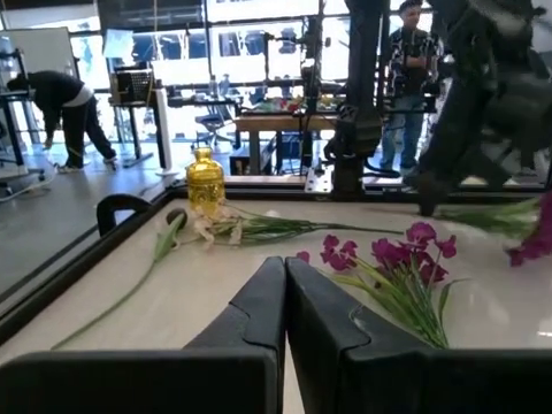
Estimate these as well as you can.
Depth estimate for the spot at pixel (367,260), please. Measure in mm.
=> I'd say 516 millimeters.
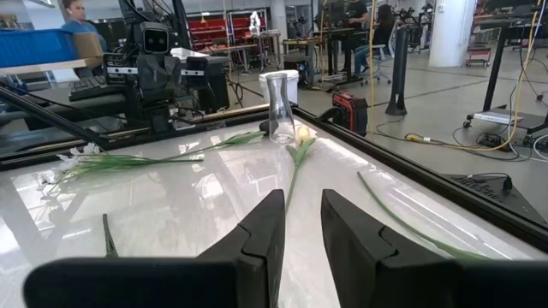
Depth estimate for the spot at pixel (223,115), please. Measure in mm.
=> I'd say 717 millimeters.
